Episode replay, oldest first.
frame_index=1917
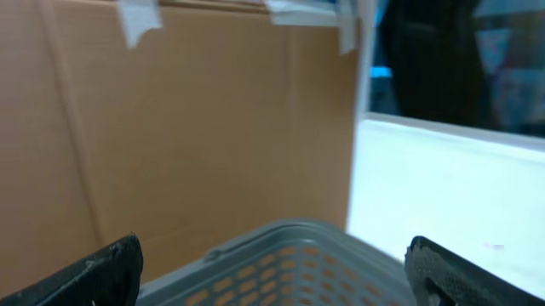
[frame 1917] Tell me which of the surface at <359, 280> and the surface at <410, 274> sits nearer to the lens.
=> the surface at <410, 274>
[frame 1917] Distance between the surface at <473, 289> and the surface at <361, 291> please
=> approximately 36.2 cm
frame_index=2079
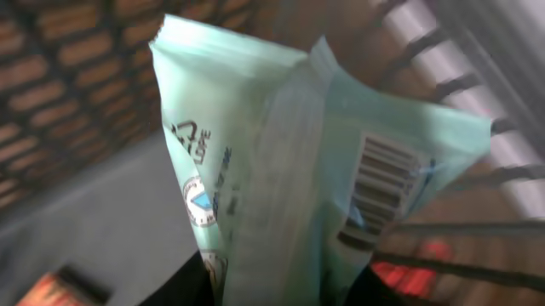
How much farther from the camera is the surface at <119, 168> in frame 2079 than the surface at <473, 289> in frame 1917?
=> 26.0 cm
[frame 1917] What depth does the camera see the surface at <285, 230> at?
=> approximately 44.0 cm
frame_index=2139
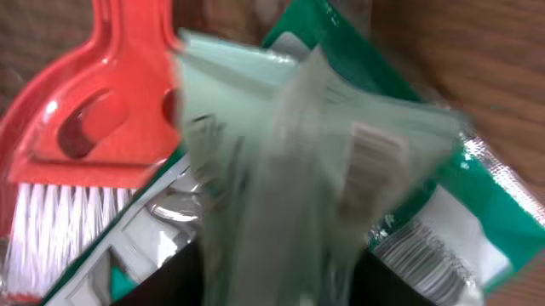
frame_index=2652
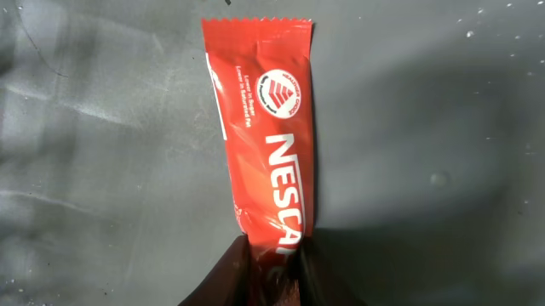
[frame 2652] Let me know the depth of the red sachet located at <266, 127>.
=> approximately 8.1 cm
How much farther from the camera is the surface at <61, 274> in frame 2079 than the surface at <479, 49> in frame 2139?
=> 13.2 cm
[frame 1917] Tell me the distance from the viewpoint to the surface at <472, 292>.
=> approximately 6.5 cm
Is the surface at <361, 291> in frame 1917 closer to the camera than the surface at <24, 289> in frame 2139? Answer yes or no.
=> no
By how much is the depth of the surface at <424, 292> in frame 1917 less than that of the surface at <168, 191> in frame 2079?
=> 25.1 cm
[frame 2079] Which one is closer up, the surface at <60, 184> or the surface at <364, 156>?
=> the surface at <364, 156>
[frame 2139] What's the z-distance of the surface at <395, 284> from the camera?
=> approximately 6.2 cm
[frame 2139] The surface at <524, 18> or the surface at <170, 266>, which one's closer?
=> the surface at <170, 266>
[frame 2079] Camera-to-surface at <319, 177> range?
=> approximately 7.2 cm
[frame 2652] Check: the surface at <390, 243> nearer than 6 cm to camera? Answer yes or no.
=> no
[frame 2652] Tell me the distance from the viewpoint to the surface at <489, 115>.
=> approximately 8.6 cm
